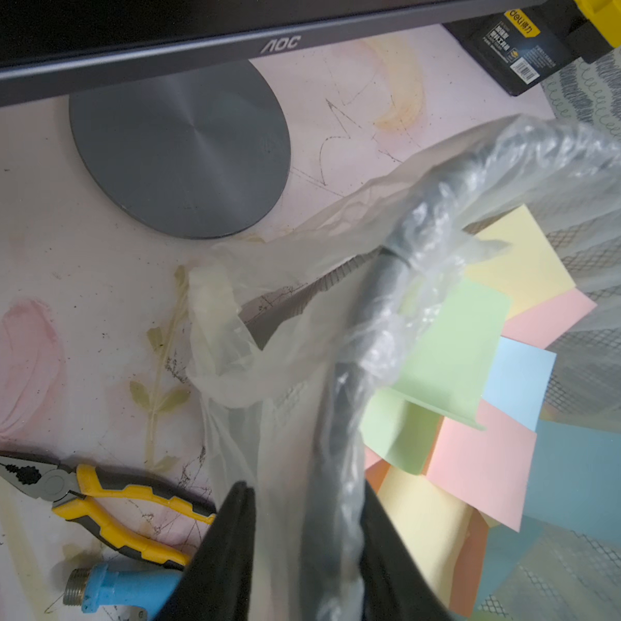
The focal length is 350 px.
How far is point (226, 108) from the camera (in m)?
0.34
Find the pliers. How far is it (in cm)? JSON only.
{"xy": [39, 475], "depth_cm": 24.6}
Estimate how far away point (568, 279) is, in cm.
18.3
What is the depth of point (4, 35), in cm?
11.0
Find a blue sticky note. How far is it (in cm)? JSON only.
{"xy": [601, 475], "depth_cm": 19.4}
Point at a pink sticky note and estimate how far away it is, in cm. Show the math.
Location: (480, 462)
Endpoints: (466, 502), (513, 419)
Apparent span = √((513 - 466)² + (502 - 419)²) = 95 px
Real span ≈ 5.1 cm
Distance from the camera = focal length · real span / apparent span = 350 · 5.1 / 95 = 18.8 cm
